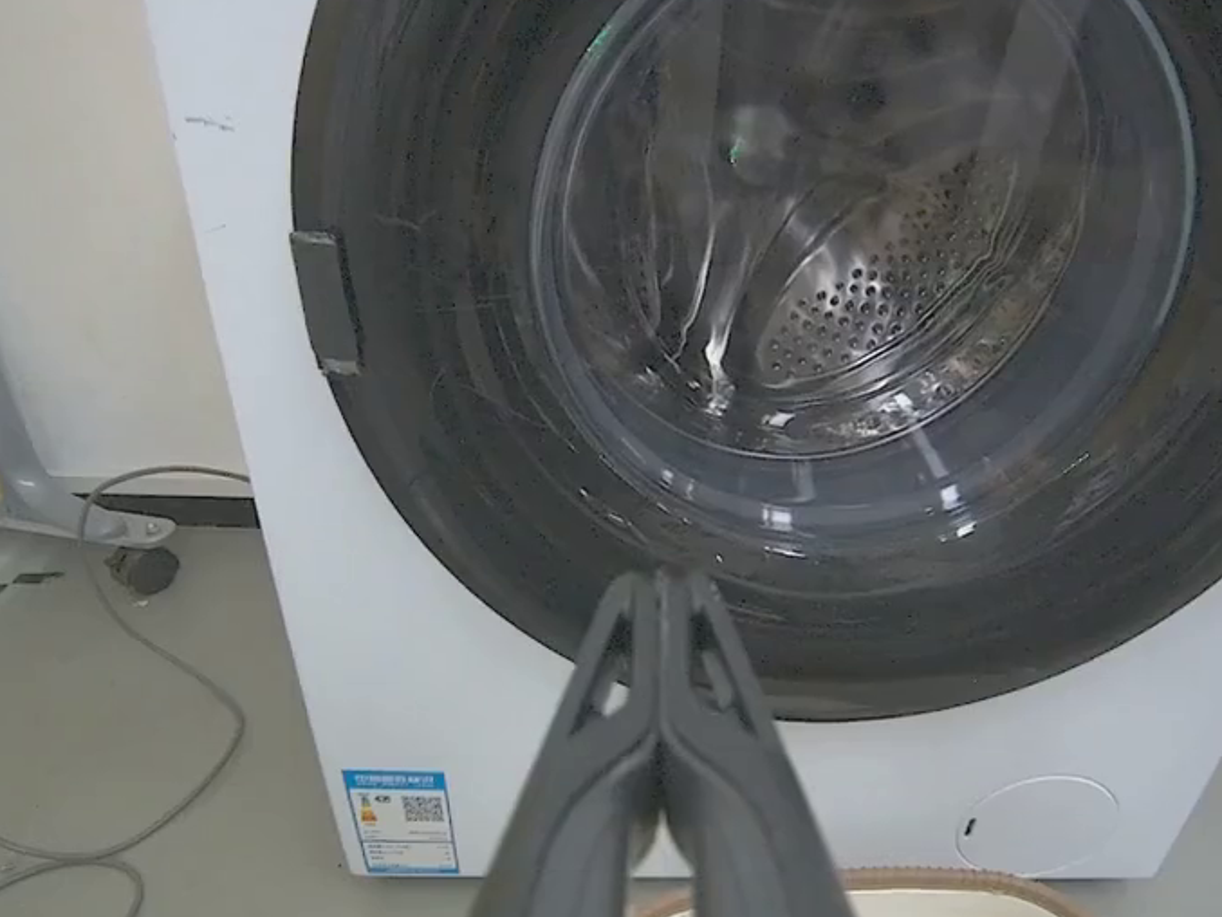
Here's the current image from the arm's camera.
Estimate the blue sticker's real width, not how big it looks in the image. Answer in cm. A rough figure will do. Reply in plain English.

Around 7 centimeters, I'd say.

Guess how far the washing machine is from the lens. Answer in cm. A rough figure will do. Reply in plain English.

Roughly 46 centimeters from the viewpoint.

